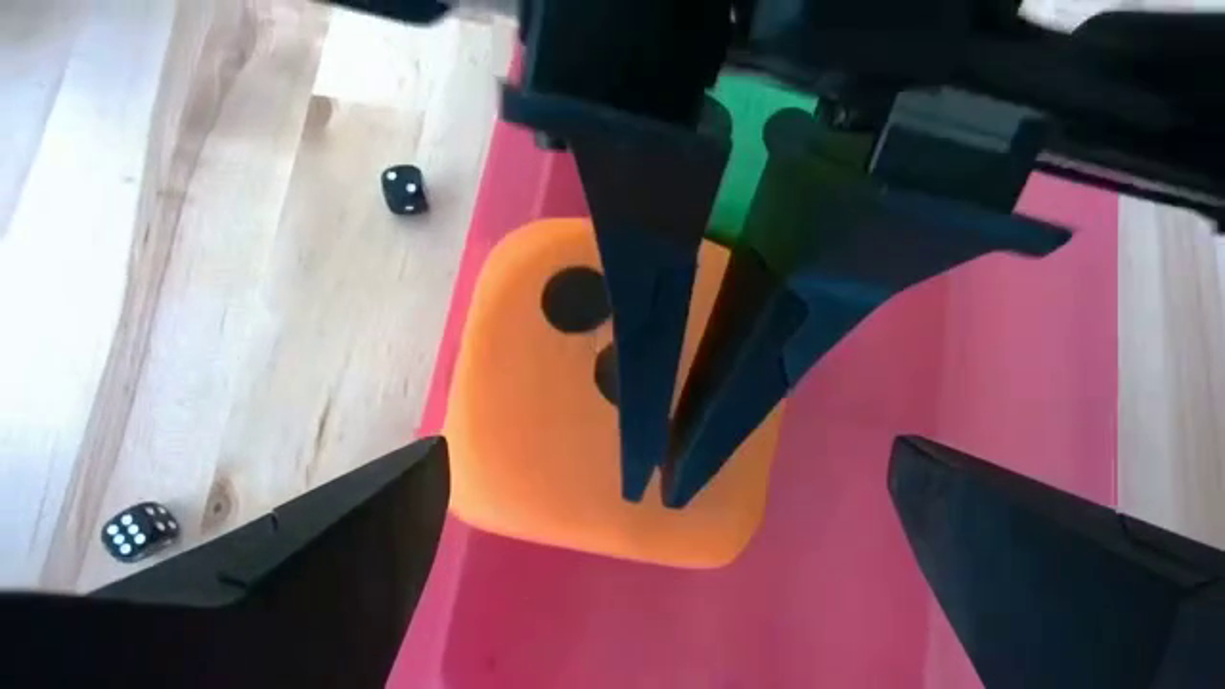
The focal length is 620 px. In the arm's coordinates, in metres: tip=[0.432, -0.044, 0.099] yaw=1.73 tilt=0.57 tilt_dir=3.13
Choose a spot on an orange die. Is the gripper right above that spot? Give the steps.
Orange die: pixel (557, 422)
Going straight down, the gripper lands at: (671, 459)
Error right in the picture: about -0.021 m
Error up in the picture: about 0.009 m
Picture right, in the arm's axes = (cos(yaw), sin(yaw)) = (cos(1.73), sin(1.73)) = (-0.159, 0.987)
Picture up, in the arm's axes = (-sin(yaw), cos(yaw)) = (-0.987, -0.159)
Move = error right * picture right + error up * picture up = -0.021 * (-0.159, 0.987) + 0.009 * (-0.987, -0.159) = (-0.006, -0.022) m
Goal = tip + move = (0.432, -0.044) + (-0.006, -0.022) = (0.426, -0.066) m
Distance to move = sqrt((-0.006)^2 + (-0.022)^2) = 0.023 m
Lined up (within 0.02 m)? 0.023 >= 0.02, so no
